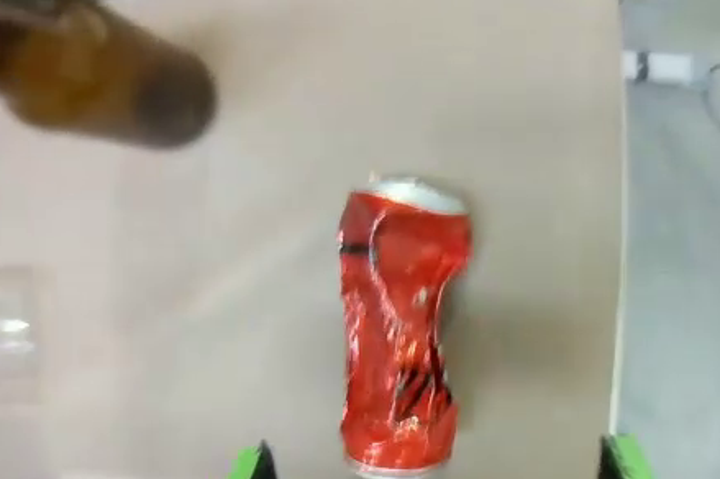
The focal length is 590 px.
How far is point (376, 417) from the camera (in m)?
0.255
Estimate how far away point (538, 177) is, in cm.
28.2
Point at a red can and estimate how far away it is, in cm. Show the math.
Position in the image: (405, 232)
Edge pixels: (405, 179), (405, 478)
Apparent size = 478 - 179 = 299 px
Actual size ≈ 13.0 cm
Distance = focal length * actual size / apparent size = 590 * 13.0 / 299 = 25.7 cm
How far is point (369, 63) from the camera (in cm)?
27.9
